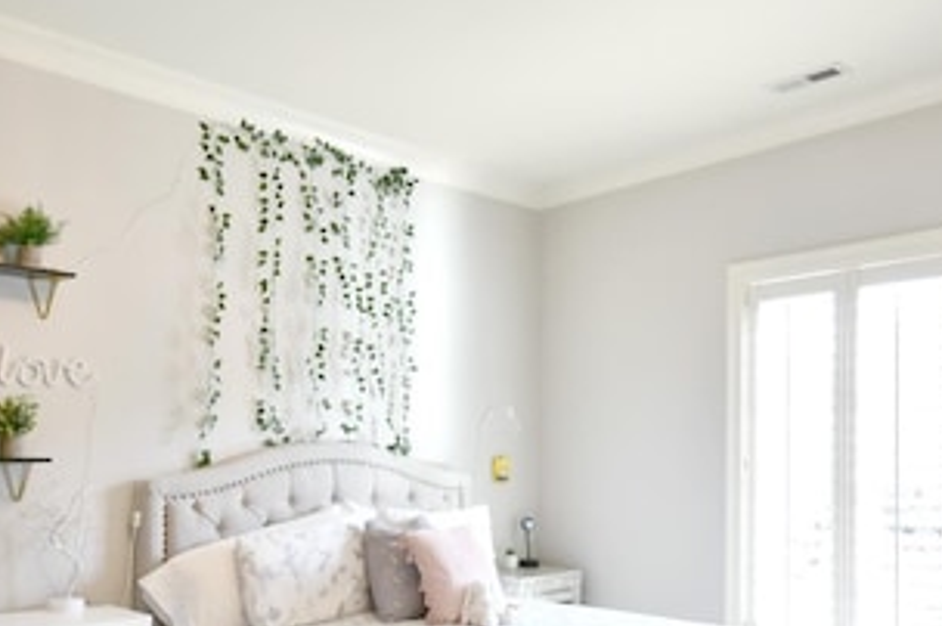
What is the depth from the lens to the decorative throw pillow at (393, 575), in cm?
338.1
